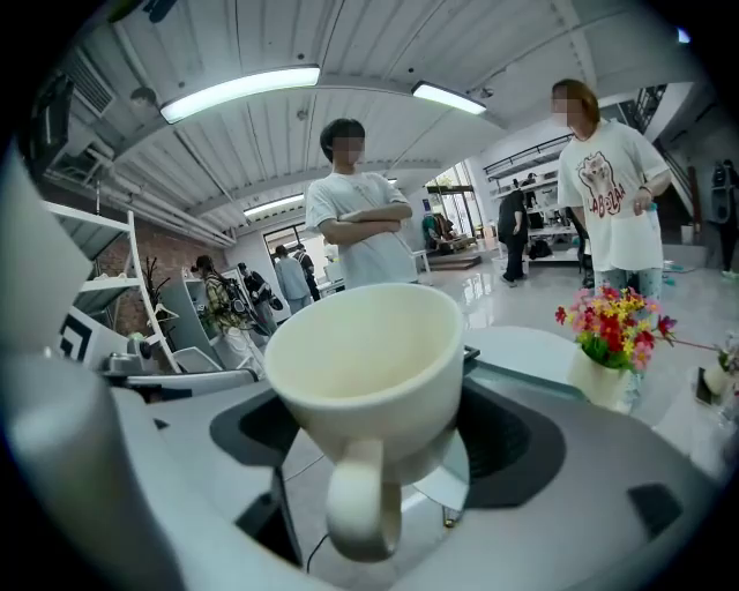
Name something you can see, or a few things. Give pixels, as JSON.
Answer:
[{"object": "cream cup", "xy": [371, 371]}]

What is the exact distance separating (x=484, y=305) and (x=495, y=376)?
1.93 meters

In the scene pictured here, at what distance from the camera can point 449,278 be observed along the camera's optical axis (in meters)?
3.32

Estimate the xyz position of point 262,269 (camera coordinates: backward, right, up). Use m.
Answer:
(-3.851, -2.745, 0.611)

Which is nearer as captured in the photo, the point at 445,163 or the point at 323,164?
the point at 323,164

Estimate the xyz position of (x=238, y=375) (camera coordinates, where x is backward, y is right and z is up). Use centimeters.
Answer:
(-11.3, -11.0, -6.6)

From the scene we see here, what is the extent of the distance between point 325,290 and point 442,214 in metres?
3.99

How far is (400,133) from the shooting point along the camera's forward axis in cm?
223.7

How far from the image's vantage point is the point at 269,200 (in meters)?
2.98

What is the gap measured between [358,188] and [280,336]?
0.78 metres

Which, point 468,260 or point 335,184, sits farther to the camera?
point 468,260

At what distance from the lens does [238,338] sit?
5.794 ft

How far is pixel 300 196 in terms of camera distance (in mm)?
2839

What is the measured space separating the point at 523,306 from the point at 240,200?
4445mm

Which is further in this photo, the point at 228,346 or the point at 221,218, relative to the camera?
the point at 221,218

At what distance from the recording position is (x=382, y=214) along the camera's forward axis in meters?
0.69

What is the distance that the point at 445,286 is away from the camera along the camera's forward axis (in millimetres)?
2971

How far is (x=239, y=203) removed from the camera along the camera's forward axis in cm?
250.9
